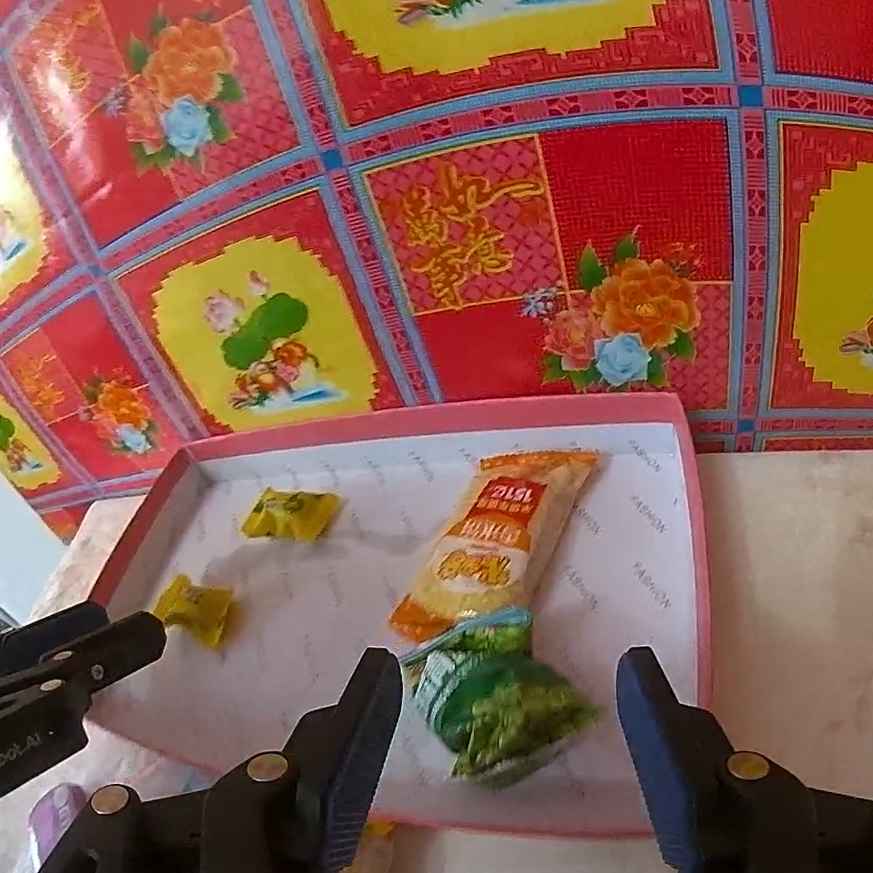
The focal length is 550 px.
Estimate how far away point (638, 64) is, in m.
0.128
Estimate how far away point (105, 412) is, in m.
0.273
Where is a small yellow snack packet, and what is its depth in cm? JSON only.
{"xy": [188, 606], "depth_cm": 21.8}
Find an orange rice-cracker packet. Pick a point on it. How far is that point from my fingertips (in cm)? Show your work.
Where the fingertips would meet: pixel (516, 669), depth ≈ 12.9 cm
Orange rice-cracker packet: pixel (493, 549), depth ≈ 19.8 cm
Forward = object depth - fingertip depth = 19.8 - 12.9 = 6.9 cm
Right of the fingertips ≈ -0.8 cm
Down from the fingertips ≈ -2.5 cm
Straight-line distance = sqrt(forward^2 + right^2 + down^2) = sqrt(6.9^2 + (-0.8)^2 + (-2.5)^2) = 7.4 cm
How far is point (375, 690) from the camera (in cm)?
9.8
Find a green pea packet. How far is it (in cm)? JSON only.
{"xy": [503, 711], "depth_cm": 14.8}
